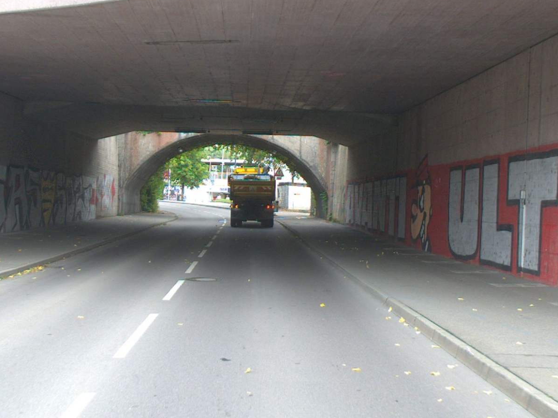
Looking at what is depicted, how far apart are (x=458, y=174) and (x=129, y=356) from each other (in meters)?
14.7

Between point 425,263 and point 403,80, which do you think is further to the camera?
point 403,80

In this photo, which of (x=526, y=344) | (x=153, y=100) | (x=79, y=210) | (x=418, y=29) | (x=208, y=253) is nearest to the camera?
(x=526, y=344)

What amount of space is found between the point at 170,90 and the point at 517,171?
37.0 ft

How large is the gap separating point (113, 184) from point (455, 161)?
31.0 m

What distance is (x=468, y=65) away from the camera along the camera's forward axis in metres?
17.8

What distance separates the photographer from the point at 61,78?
21.4m

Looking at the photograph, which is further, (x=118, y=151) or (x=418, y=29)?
(x=118, y=151)

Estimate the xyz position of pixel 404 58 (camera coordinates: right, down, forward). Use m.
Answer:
(2.81, -3.22, 17.02)

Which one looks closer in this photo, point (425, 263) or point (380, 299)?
point (380, 299)

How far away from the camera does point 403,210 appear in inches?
1089

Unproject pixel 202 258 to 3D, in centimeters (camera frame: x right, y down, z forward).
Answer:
(-210, 130, 2080)

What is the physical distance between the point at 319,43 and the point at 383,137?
17285 millimetres

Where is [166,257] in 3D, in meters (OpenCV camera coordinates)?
(-3.08, 1.27, 20.65)

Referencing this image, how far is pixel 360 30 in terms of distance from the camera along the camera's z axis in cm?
1413

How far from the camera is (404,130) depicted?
1104 inches

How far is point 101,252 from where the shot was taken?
2218 cm

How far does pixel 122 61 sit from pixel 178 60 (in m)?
1.47

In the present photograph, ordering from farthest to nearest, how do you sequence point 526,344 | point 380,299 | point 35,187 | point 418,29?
1. point 35,187
2. point 418,29
3. point 380,299
4. point 526,344

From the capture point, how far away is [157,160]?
5376cm

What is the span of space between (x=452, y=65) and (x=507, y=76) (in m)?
1.35

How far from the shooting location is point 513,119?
16.6 meters

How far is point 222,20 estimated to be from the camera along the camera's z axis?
13.4 m
